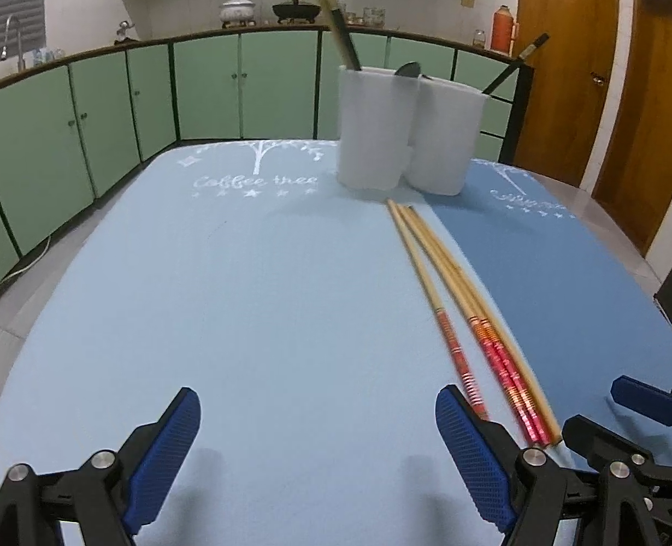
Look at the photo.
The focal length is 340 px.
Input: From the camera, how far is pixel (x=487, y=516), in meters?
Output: 0.064
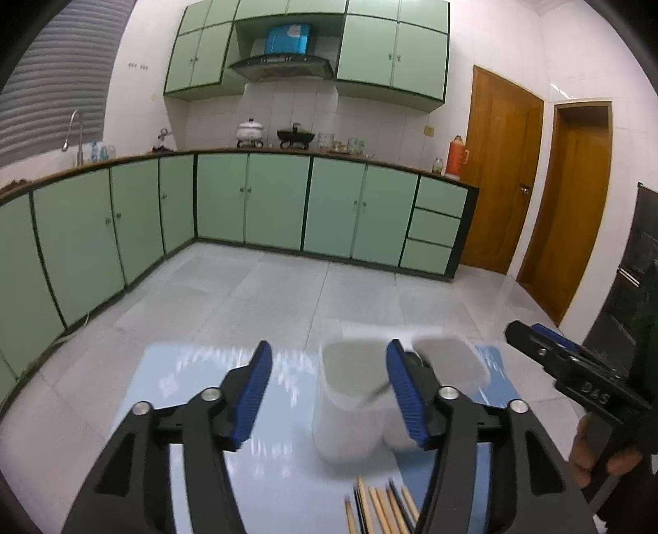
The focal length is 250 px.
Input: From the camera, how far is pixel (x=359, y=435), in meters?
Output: 0.173
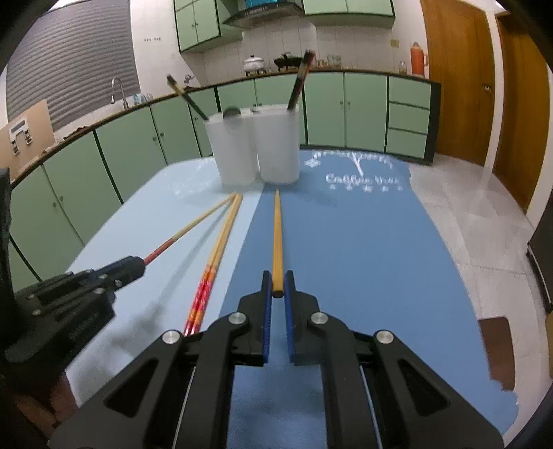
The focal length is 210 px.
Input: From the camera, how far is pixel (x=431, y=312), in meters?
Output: 0.143
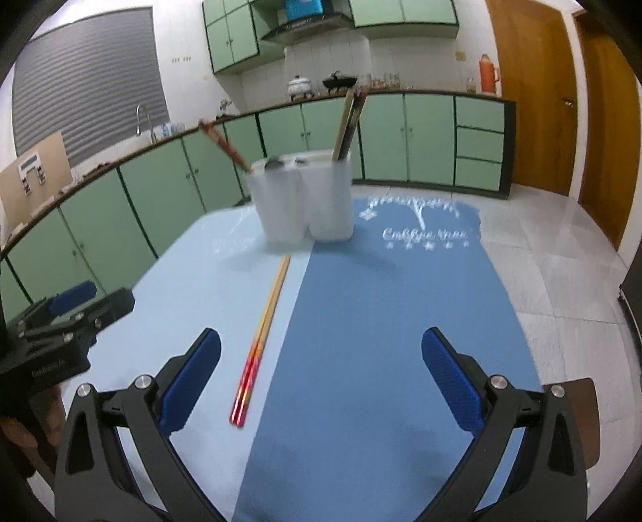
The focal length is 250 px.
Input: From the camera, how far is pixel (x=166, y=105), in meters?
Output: 1.537
